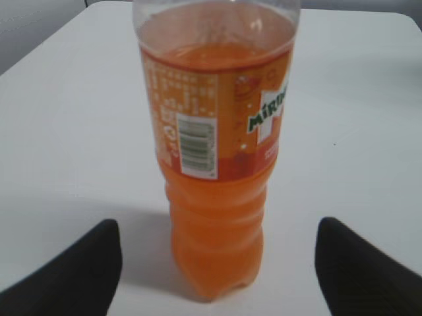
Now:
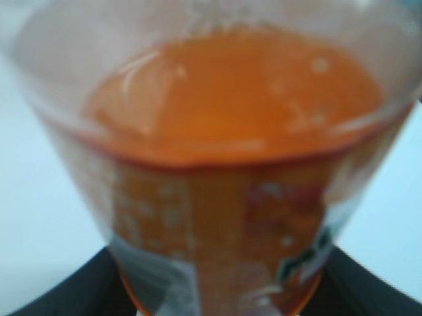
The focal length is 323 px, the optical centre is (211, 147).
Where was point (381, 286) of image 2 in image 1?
on the gripper
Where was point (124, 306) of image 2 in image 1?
on the gripper
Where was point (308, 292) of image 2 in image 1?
on the gripper
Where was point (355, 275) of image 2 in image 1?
on the gripper
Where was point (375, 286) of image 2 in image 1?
on the gripper
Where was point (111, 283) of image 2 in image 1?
on the gripper
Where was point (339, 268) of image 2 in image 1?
on the gripper
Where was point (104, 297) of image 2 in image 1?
on the gripper
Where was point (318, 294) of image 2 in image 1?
on the gripper
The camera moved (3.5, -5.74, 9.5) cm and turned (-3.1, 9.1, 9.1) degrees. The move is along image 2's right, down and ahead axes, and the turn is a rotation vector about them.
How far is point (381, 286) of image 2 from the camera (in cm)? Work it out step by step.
In image 1: it moves with the camera, so can't triangulate
Estimated depth ~ 7.7 cm
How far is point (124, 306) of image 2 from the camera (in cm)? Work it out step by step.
In image 1: it moves with the camera, so can't triangulate
Estimated depth ~ 9.0 cm
